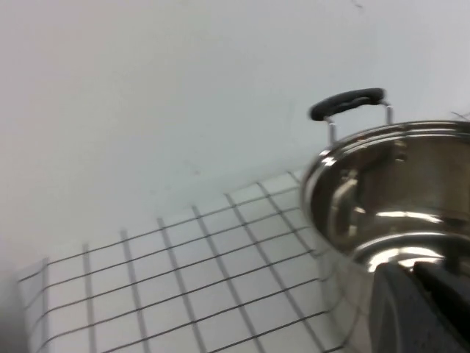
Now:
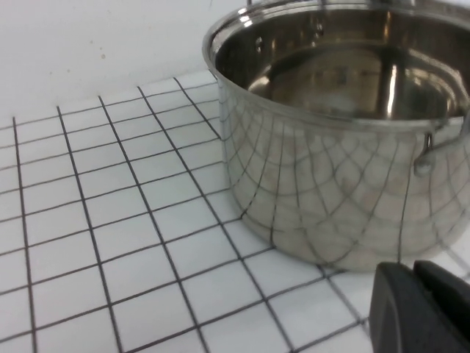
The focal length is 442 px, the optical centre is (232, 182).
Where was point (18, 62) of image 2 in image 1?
[127, 186]
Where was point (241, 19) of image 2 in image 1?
[324, 161]
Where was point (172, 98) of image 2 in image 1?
[259, 206]
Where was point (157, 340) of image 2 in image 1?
out of view
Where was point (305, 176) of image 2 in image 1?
hidden
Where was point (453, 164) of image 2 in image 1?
out of view
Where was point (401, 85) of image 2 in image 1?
out of view
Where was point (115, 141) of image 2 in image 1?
[210, 256]
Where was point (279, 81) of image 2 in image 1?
[362, 203]
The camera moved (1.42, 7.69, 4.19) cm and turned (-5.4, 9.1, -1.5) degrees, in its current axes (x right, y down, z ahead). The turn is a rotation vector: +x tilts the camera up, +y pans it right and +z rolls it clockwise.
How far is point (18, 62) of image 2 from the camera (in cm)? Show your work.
Same point in image 1: (127, 186)
Lens distortion: small
With the camera's turn undone = (127, 186) rotated by (5.4, -9.1, 1.5) degrees = (49, 139)
Parallax in y = 139 - 62 = 77 px
Pixels from centre = 139 - 182 = -43 px
Depth = (focal length * move down - pixels from centre * move ahead) / parallax = (442 * 7.69 - (-43) * 4.19) / 77 = (3398.98 - (-180.17)) / 77 = 3579.15 / 77 = 46.5 cm
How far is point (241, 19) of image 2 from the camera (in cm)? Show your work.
Same point in image 1: (324, 161)
Lens distortion: small
With the camera's turn undone = (324, 161) rotated by (5.4, -9.1, 1.5) degrees = (254, 121)
Parallax in y = 121 - 19 = 102 px
Pixels from centre = 121 - 182 = -61 px
Depth = (focal length * move down - pixels from centre * move ahead) / parallax = (442 * 7.69 - (-61) * 4.19) / 102 = (3398.98 - (-255.59)) / 102 = 3654.57 / 102 = 35.8 cm
